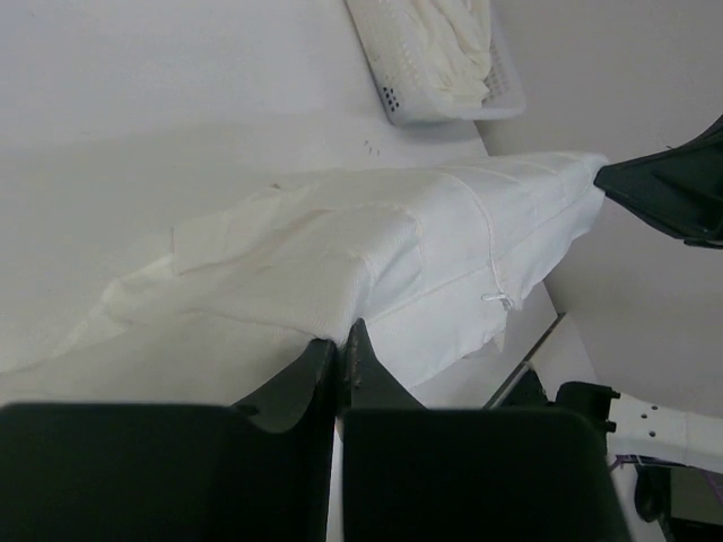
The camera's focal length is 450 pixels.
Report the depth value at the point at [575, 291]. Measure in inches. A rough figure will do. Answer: 33 in
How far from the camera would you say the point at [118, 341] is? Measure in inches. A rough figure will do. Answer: 14 in
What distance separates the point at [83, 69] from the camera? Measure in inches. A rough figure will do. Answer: 15 in
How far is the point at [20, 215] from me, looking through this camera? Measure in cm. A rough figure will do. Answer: 34 cm
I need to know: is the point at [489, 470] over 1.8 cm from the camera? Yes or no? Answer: yes
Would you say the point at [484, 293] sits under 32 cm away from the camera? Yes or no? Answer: yes
